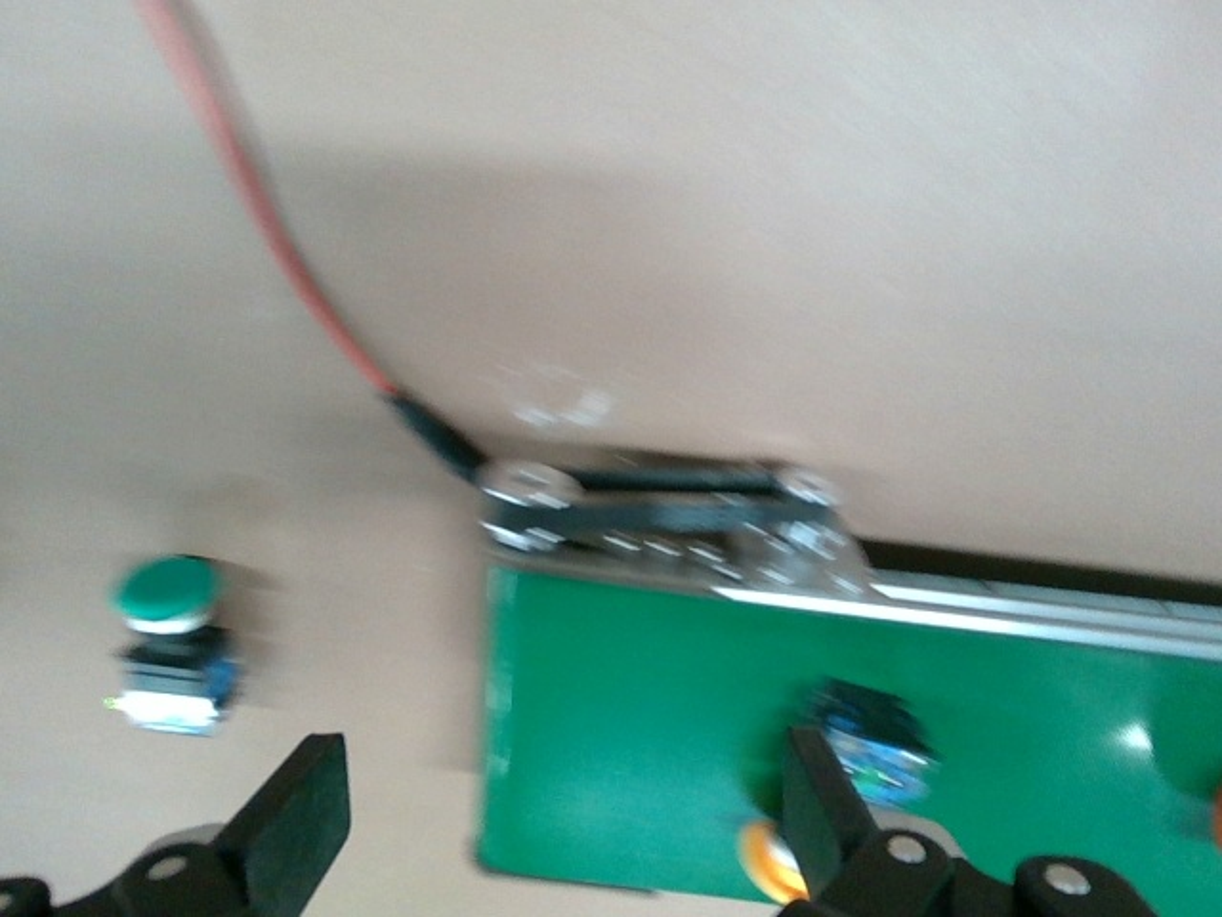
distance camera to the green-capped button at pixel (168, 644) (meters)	0.317
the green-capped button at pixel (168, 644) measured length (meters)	0.082
